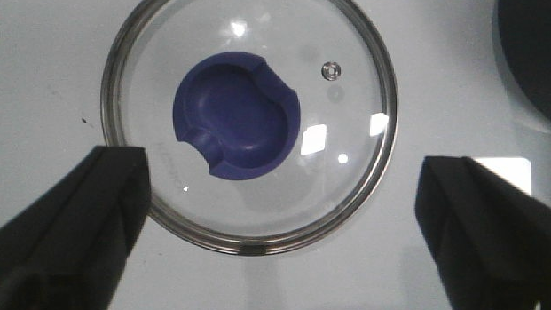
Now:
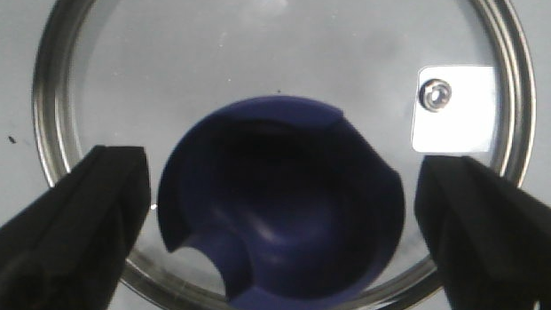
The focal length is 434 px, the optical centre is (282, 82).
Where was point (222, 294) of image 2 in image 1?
[212, 228]
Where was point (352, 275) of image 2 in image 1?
[277, 153]
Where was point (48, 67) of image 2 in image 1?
[111, 71]
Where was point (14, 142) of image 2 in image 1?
[85, 122]
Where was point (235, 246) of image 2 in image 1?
[214, 141]
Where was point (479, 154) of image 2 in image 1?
[373, 119]
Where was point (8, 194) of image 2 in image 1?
[76, 158]
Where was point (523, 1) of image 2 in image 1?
[385, 23]
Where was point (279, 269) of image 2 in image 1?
[238, 155]
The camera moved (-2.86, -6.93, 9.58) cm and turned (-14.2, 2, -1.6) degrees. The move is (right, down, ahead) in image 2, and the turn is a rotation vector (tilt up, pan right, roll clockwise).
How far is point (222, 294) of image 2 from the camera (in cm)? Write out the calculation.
In image 1: (212, 228)
Lens distortion: small
Without the rotation = (212, 228) rotated by (14.2, -2, 1.6) degrees = (198, 114)
Parallax in y = 114 - 294 = -180 px
Pixels from centre = 114 - 82 = 32 px
Depth = (focal length * move down - pixels from centre * move ahead) / parallax = (434 * (-6.93) - 32 * 9.58) / (-180) = (-3007.62 - 306.56) / (-180) = -3314.18 / (-180) = 18.4 cm
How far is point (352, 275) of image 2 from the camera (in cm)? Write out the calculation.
In image 1: (277, 153)
Lens distortion: small
Without the rotation = (277, 153) rotated by (14.2, -2, 1.6) degrees = (261, 44)
Parallax in y = 44 - 275 = -231 px
Pixels from centre = 44 - 82 = -38 px
Depth = (focal length * move down - pixels from centre * move ahead) / parallax = (434 * (-6.93) - (-38) * 9.58) / (-231) = (-3007.62 - (-364.04)) / (-231) = -2643.58 / (-231) = 11.4 cm
